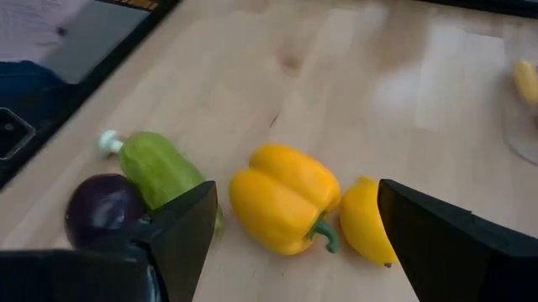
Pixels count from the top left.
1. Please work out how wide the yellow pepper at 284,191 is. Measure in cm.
about 8.2 centimetres
